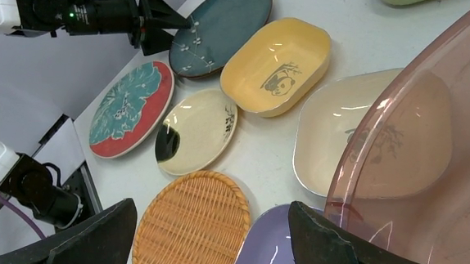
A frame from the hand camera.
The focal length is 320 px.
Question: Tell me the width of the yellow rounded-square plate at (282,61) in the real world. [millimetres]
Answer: Approx. 143 mm

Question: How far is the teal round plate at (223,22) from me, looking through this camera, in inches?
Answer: Approx. 23.0 in

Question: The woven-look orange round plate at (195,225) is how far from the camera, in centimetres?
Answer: Approx. 41.0 cm

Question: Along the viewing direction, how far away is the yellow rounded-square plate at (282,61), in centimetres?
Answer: Approx. 46.3 cm

